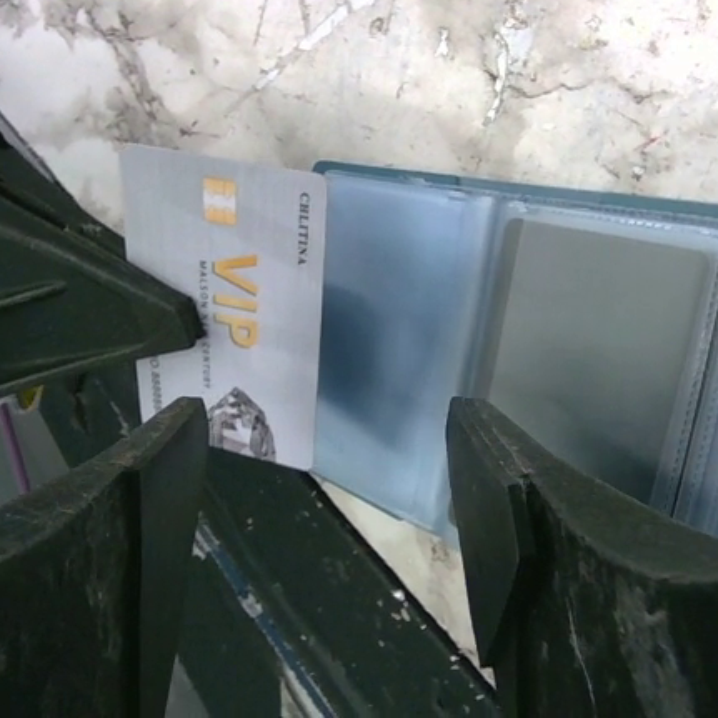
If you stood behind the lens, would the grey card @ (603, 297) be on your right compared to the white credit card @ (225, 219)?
yes
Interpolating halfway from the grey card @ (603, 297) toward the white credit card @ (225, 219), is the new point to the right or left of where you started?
left
